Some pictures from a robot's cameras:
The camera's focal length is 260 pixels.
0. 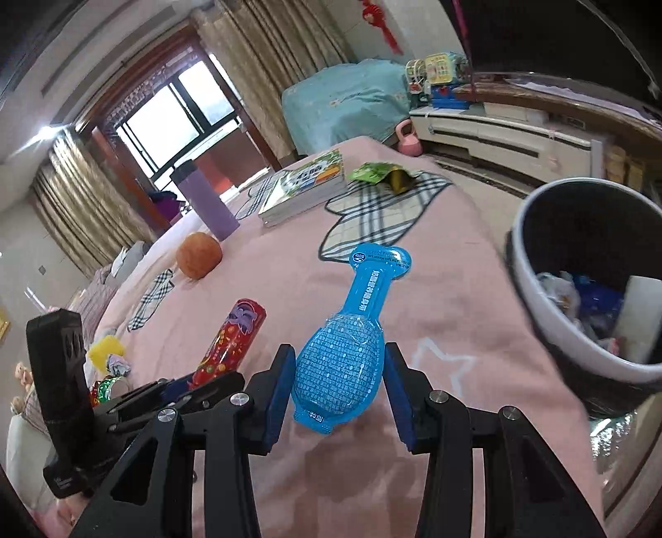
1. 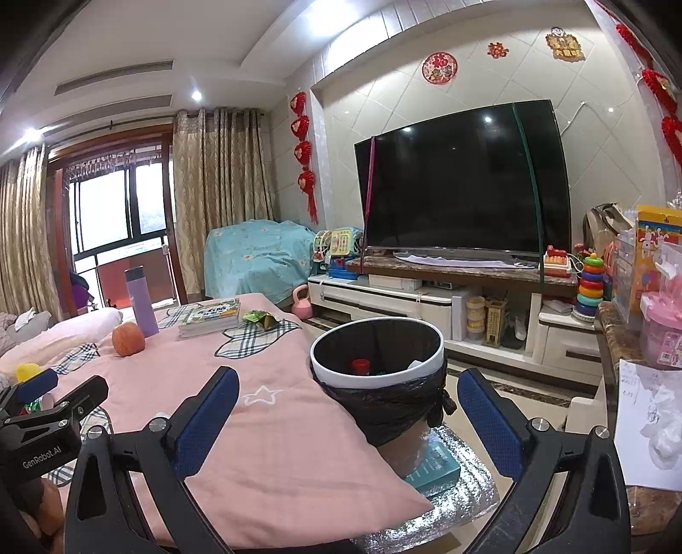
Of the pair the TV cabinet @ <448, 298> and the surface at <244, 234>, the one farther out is the surface at <244, 234>.
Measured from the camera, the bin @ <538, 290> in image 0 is 0.12 metres away.
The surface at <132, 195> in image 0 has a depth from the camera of 1.82 metres.
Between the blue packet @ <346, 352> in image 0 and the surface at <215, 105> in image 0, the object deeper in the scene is the surface at <215, 105> in image 0.
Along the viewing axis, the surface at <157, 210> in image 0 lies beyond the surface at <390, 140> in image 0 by 0.65 metres.
